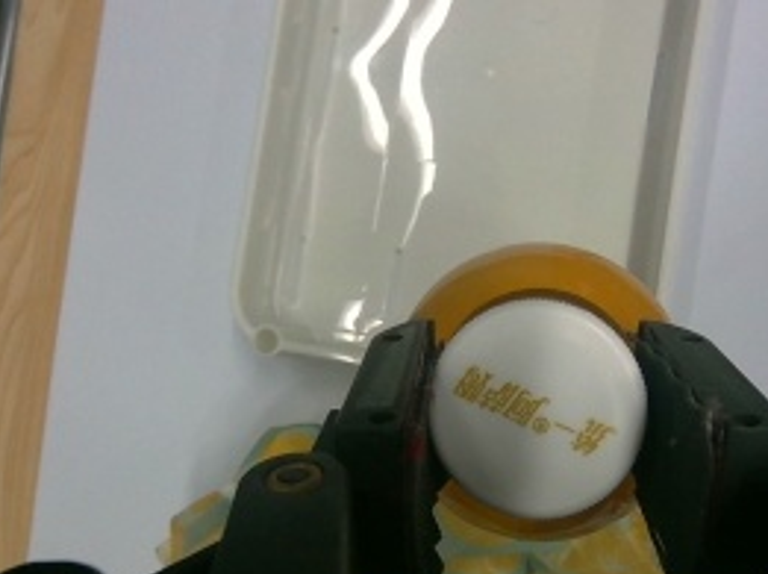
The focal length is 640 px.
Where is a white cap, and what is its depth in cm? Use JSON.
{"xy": [539, 390], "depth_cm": 9.0}
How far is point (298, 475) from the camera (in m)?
0.075
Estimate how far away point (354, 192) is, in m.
0.341
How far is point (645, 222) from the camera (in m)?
0.319
